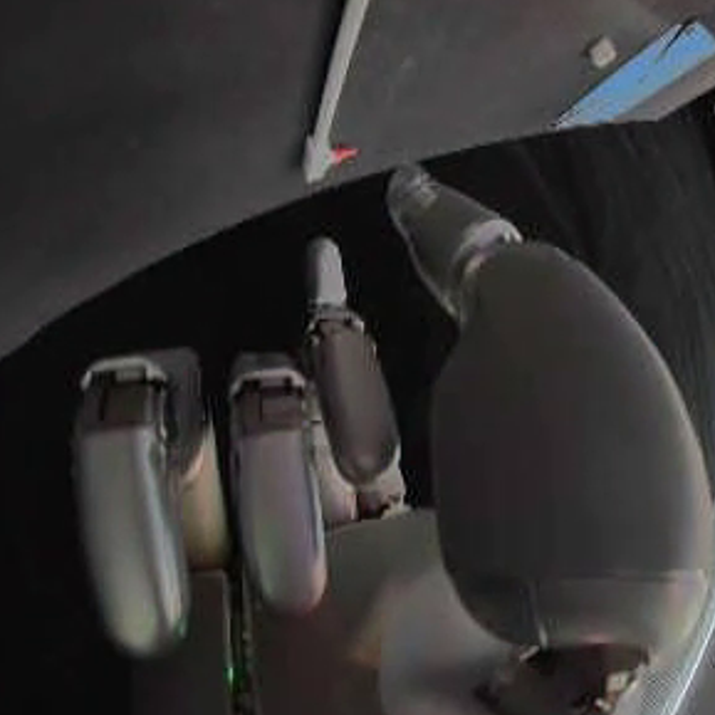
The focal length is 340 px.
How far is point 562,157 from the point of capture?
86.0 cm

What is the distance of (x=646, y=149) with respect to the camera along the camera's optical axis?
3.382 ft

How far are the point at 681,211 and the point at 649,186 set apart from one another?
356mm

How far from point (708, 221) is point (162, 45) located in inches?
97.16

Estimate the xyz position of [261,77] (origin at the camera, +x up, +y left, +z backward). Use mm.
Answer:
(100, 48, -129)

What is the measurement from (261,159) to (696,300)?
1.896m

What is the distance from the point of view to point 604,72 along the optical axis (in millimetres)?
224

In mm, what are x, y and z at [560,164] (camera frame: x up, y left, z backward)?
(491, -637, -853)

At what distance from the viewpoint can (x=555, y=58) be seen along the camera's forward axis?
18.5 centimetres

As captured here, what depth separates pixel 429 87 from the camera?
18.6 cm

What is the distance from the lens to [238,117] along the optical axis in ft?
0.484

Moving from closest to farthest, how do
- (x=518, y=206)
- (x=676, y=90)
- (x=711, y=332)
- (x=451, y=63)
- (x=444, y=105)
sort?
(x=451, y=63)
(x=444, y=105)
(x=676, y=90)
(x=518, y=206)
(x=711, y=332)

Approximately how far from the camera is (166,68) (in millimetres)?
99

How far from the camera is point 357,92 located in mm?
167

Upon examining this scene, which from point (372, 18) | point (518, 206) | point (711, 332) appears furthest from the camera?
point (711, 332)

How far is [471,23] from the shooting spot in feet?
0.445

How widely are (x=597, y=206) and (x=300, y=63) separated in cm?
116.7

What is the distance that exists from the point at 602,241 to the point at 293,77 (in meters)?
1.136

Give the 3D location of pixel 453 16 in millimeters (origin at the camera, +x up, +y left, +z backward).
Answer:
(139, -44, -128)

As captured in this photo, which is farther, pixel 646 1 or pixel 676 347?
pixel 676 347

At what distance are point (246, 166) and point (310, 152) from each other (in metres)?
0.042

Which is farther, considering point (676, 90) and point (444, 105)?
point (676, 90)

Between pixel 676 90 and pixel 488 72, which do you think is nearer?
pixel 488 72
